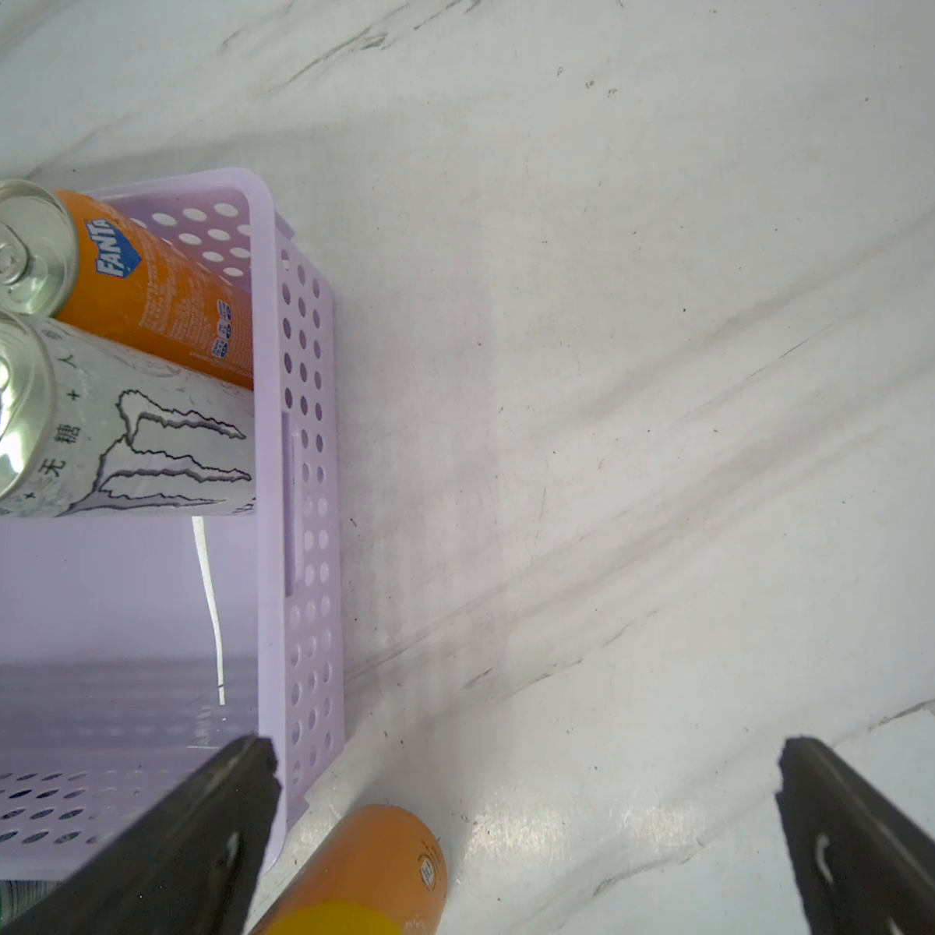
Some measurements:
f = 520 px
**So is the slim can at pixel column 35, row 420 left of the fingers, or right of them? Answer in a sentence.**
To grasp the slim can at pixel column 35, row 420, the jaws have to slide left.

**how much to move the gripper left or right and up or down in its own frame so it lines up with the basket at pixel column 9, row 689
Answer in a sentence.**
In the end effector's frame, pointing the fingers straight at the basket at pixel column 9, row 689 calls for a shift of 29.3 cm left and 14.8 cm down.

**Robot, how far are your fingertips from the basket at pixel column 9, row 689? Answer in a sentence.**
The separation between the fingertips and the basket at pixel column 9, row 689 measures 35.9 cm.

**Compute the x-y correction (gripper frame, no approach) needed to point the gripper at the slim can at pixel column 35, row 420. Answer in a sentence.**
Aligning the claw with the slim can at pixel column 35, row 420 in the gripper's frame takes 13.6 cm left and 3.5 cm up.

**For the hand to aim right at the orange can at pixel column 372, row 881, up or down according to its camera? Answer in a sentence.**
From the wrist cam's viewpoint, getting the tool on the orange can at pixel column 372, row 881 means going down.

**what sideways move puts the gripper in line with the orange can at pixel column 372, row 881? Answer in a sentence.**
The side-to-side move that centers the gripper on the orange can at pixel column 372, row 881 is 6.2 cm left.

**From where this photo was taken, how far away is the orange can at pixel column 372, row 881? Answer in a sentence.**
The scene depth at the orange can at pixel column 372, row 881 is 20.5 cm.

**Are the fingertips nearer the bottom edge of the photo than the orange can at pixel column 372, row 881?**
No.

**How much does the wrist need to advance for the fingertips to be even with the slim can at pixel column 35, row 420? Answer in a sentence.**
Moving straight along its axis, the tool tip reaches the level of the slim can at pixel column 35, row 420 after 6.9 cm.

